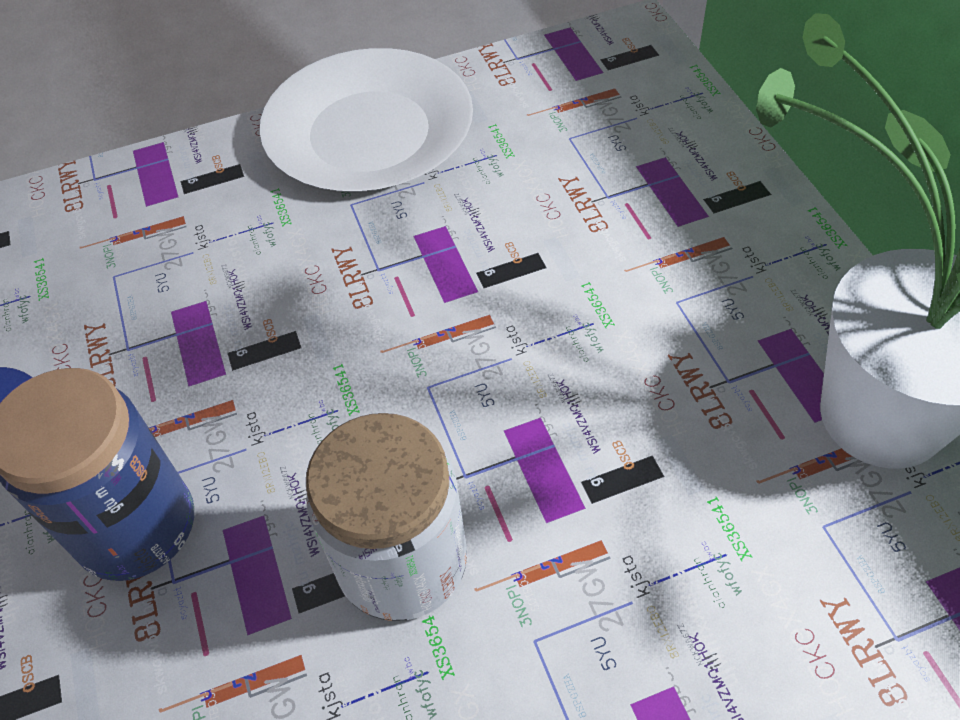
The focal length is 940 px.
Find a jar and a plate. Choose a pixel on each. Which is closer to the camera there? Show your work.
Jar: at (388, 515), depth: about 47.4 cm
Plate: at (366, 119), depth: about 81.5 cm
Depths: 47.4 < 81.5
Closer: jar
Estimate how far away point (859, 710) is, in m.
0.52
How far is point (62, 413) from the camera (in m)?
0.50
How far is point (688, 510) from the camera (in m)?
0.59
